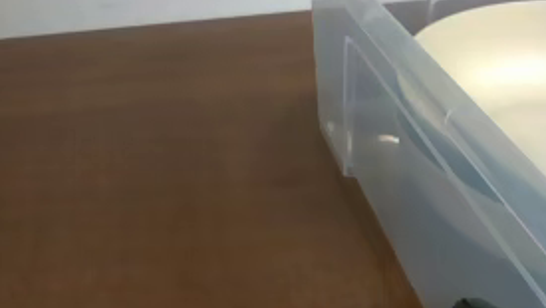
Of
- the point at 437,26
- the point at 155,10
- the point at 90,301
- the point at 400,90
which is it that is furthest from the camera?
the point at 155,10

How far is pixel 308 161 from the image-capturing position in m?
0.43

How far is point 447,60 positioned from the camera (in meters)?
0.40

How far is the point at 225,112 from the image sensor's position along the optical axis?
0.48 meters

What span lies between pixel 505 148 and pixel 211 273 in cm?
18.9

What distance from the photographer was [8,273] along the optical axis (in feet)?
1.11

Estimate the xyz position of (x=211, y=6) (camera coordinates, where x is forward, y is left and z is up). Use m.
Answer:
(0.614, 0.060, 0.141)

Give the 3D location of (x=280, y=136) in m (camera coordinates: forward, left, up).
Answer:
(0.456, -0.004, 0.013)

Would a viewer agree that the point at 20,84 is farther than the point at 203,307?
Yes

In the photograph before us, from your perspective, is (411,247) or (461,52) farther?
(461,52)

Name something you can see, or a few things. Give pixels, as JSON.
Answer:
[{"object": "container", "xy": [398, 148]}]

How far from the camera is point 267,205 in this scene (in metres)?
0.39

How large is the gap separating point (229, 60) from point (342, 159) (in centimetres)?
17.4

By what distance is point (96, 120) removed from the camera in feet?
1.54

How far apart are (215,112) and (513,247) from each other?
0.31 metres

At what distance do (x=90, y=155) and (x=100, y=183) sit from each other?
0.03m

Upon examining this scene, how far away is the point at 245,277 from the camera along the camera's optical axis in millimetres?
345

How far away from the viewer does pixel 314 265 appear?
0.35m
